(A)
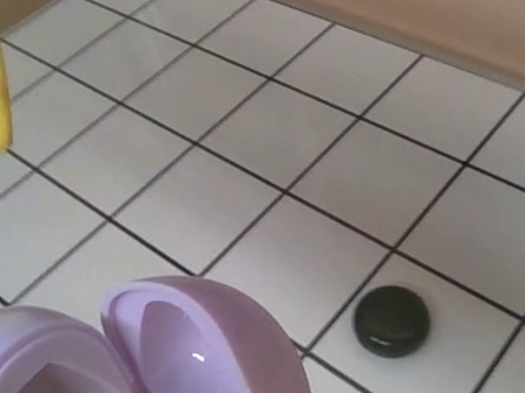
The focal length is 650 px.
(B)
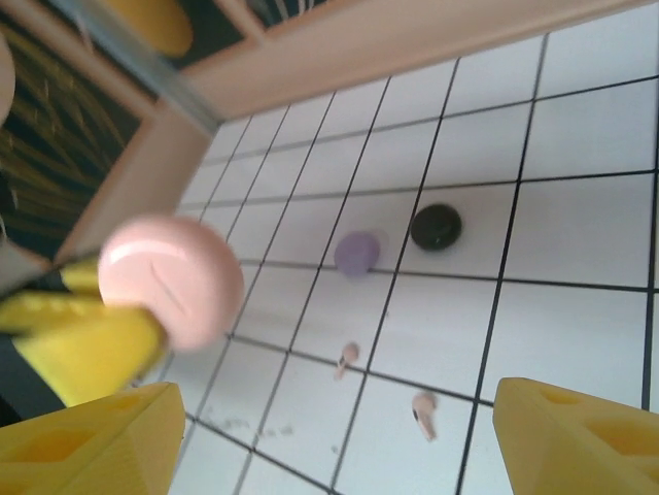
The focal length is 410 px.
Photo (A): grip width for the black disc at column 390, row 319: 4.8 centimetres
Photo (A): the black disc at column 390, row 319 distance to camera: 40.8 centimetres
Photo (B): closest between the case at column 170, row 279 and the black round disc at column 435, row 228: the case
